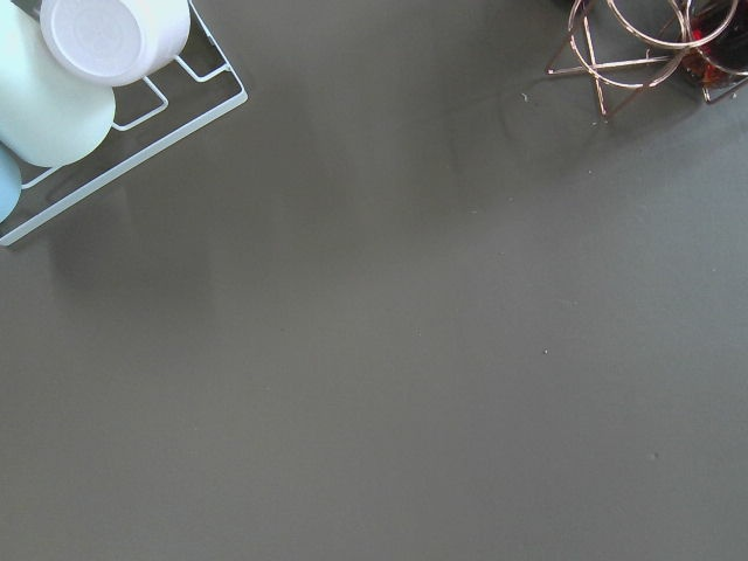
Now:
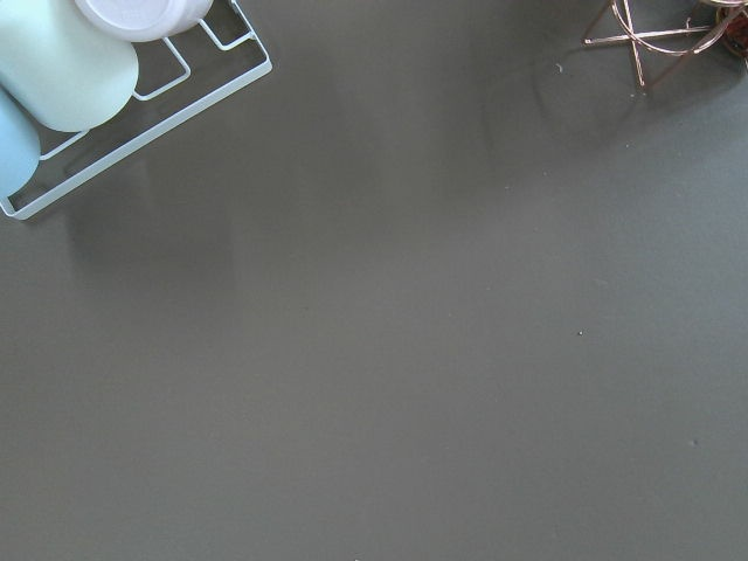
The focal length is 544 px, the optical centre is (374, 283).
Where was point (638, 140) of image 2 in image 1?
[600, 166]
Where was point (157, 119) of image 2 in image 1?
[136, 148]
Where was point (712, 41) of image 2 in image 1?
[666, 75]
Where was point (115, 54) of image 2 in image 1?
[91, 95]
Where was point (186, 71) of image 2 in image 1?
[164, 102]
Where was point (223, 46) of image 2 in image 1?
[200, 78]
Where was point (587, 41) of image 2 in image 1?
[550, 72]
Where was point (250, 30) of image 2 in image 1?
[226, 63]
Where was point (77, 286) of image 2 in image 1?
[59, 311]
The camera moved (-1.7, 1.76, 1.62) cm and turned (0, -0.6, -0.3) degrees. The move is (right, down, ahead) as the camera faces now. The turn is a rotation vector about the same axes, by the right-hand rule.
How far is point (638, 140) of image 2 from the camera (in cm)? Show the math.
Same point in image 1: (600, 166)
Lens distortion: small
Without the rotation = (600, 166) rotated by (0, 0.6, 0.3) degrees = (607, 167)
Disparity in x = 607 - 638 = -31 px
Pixels from centre = 607 - 374 = 233 px
Depth = (focal length · move right - pixels from centre · move ahead) / disparity = (544 · (-1.7) - 233 · 1.62) / (-31) = (-924.8 - 377.46) / (-31) = -1302.26 / (-31) = 42.0 cm
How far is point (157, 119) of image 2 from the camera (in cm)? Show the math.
Same point in image 1: (136, 148)
Lens distortion: small
Without the rotation = (136, 148) rotated by (0, 0.6, 0.3) degrees = (143, 147)
Disparity in y = 147 - 119 = 28 px
Pixels from centre = 147 - 283 = -136 px
Depth = (focal length · move down - pixels from centre · move ahead) / disparity = (544 · 1.76 - (-136) · 1.62) / 28 = (957.44 - (-220.32)) / 28 = 1177.76 / 28 = 42.1 cm
